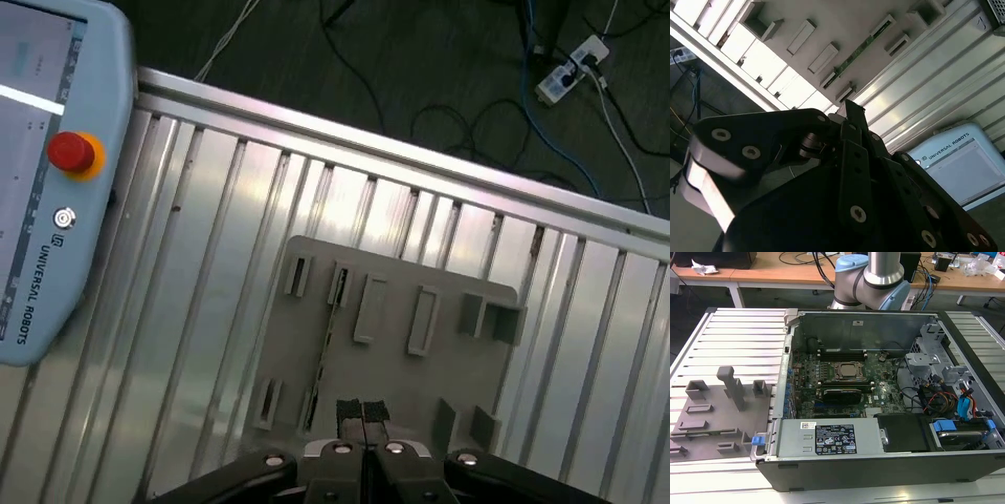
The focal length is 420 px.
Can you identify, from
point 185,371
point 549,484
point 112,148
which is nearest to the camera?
point 549,484

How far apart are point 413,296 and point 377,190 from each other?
9.8 cm

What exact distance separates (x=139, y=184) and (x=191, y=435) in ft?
0.733

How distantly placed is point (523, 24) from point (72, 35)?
1223mm

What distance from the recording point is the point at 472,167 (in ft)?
1.218

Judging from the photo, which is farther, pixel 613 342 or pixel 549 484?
pixel 613 342

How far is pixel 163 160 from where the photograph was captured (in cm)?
36.5

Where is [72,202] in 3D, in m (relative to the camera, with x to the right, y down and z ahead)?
(-0.202, -0.043, 0.319)

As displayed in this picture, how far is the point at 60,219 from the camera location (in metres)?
0.318

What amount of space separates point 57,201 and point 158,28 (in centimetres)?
111.0

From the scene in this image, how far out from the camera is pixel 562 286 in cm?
37.3

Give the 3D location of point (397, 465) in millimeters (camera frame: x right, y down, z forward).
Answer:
(17, 55, 109)

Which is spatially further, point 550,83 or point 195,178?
point 550,83

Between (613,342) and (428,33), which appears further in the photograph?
(428,33)

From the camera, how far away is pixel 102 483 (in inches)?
13.86

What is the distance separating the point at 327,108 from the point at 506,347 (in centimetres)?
99.5

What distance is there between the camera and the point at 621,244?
0.374m

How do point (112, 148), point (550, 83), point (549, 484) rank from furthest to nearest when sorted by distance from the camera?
point (550, 83) → point (112, 148) → point (549, 484)

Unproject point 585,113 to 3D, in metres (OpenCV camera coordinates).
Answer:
(0.762, -0.434, 1.238)

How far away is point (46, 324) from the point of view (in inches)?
12.53

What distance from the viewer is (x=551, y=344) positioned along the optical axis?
0.374 metres

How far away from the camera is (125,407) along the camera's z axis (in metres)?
0.355

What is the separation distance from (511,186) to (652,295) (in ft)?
0.550
